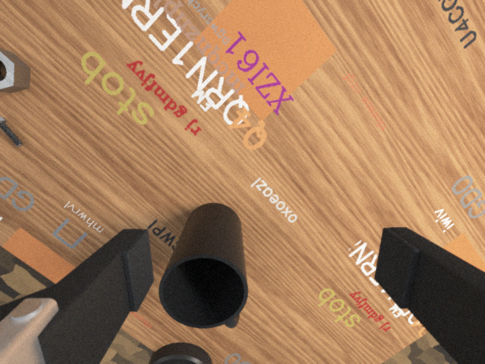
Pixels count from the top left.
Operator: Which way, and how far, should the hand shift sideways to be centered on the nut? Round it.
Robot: 21 cm to the left or so.
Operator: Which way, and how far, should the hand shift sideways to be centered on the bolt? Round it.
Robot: 24 cm to the left or so.
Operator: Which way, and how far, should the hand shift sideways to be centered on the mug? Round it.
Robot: 4 cm to the left or so.
